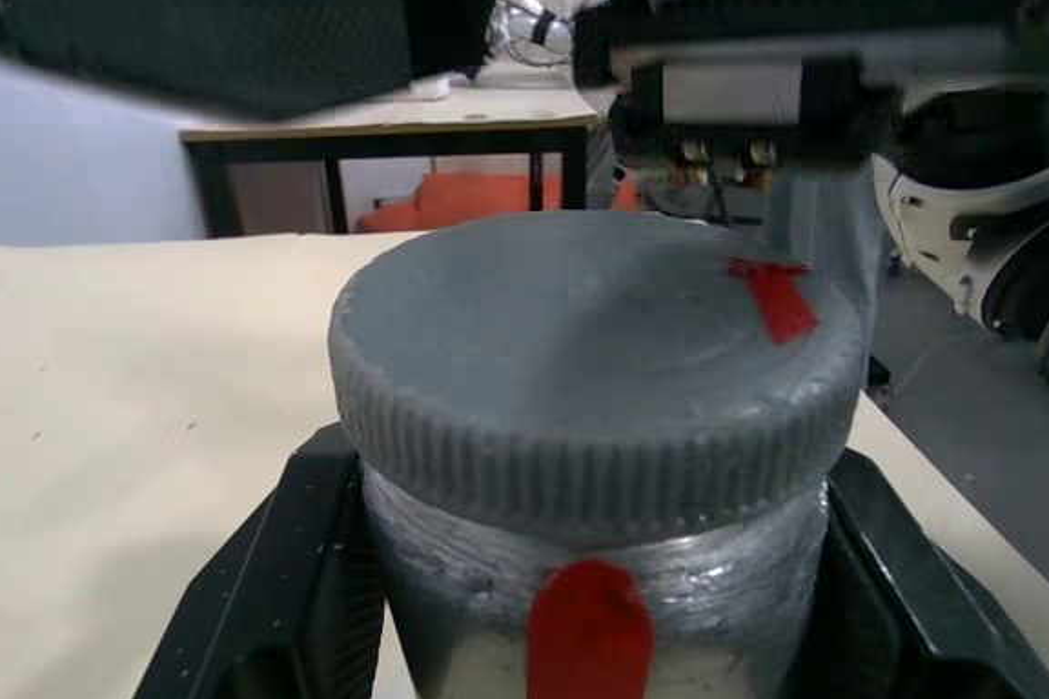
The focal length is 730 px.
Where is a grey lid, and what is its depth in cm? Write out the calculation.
Pixel: (565, 375)
Edge pixels: (334, 376), (860, 376)
Size in pixels = 860 - 334 = 526 px
Actual size ~ 4.4 cm
Depth = focal length * actual size / size in pixels = 730 * 4.4 / 526 = 6.1 cm
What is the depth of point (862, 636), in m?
0.062
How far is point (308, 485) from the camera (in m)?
0.073
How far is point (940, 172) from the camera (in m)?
0.231
